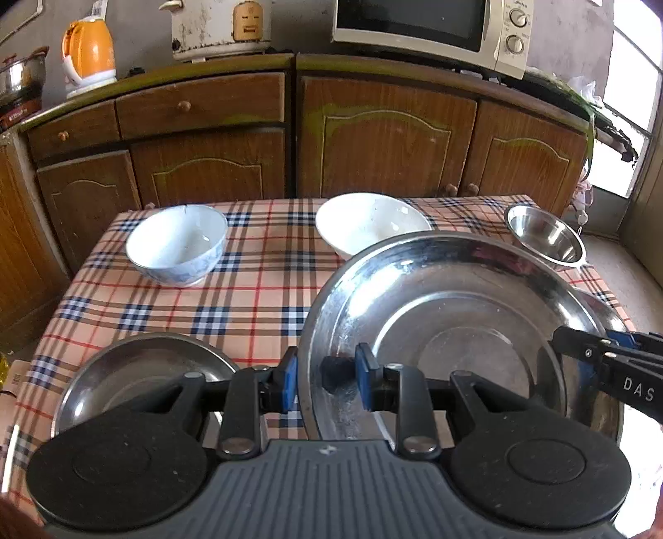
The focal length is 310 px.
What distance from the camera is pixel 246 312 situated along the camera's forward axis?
1.137 feet

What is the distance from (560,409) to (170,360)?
1.091 ft

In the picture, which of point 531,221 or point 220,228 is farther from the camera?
point 531,221

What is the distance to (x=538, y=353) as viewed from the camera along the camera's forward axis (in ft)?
0.568

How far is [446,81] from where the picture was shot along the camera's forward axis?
498 mm

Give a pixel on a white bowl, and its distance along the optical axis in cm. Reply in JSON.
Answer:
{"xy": [373, 224], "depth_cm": 45.2}

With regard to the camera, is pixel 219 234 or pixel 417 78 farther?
pixel 417 78

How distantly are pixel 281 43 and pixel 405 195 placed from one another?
0.694 m

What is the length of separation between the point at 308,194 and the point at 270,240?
27.6cm

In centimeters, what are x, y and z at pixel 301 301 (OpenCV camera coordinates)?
(-3.4, 2.1, 36.4)

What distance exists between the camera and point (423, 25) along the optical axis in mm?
475

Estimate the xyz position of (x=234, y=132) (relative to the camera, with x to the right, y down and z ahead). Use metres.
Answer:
(-0.201, -0.317, 0.574)

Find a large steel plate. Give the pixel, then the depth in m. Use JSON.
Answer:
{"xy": [456, 315], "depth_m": 0.196}

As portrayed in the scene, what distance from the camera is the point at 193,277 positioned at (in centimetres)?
32.9

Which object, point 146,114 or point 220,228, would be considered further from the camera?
point 146,114

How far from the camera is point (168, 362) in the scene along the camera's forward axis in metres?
0.274

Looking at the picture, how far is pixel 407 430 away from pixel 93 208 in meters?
0.908

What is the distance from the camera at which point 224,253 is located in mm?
420

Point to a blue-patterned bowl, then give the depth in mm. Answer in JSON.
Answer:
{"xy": [178, 245], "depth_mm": 386}

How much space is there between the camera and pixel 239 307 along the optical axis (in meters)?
0.350
